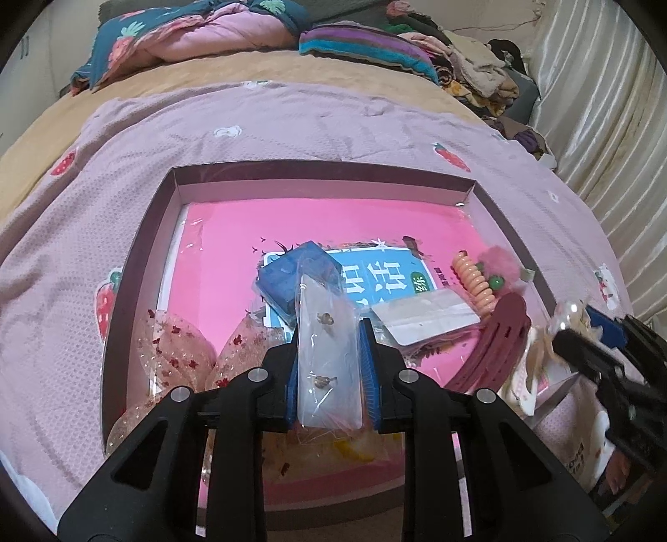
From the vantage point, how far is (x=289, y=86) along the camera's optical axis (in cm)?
38.3

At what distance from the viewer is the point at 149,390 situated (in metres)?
0.106

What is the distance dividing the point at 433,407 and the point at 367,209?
18.8 centimetres

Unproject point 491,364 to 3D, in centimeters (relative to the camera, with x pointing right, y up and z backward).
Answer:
(9.9, -6.1, -12.9)

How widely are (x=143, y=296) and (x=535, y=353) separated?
0.872ft

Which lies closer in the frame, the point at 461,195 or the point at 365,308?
the point at 365,308

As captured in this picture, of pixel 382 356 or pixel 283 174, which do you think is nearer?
pixel 382 356

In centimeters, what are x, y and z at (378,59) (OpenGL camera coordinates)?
(18.0, 81.9, -76.6)

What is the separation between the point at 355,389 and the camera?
3.83 inches

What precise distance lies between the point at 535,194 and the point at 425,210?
0.966ft

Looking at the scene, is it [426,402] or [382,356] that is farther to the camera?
[382,356]

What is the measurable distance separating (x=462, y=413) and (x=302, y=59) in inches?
37.99

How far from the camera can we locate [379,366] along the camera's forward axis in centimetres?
8.5

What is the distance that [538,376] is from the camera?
124 mm

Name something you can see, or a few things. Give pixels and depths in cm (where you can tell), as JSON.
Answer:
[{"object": "maroon comb clip", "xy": [496, 346], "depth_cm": 13.3}, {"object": "blue case", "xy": [288, 275], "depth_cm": 14.1}, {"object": "coiled peach hair tie", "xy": [475, 279]}, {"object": "pink pompom", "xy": [500, 261], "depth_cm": 18.0}, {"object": "shallow box", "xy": [138, 250], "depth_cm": 12.5}, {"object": "white card packet", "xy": [425, 319], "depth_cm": 14.8}]

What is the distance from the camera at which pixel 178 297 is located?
0.146 m

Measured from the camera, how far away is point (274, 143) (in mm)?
257

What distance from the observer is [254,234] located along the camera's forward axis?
18.8 centimetres
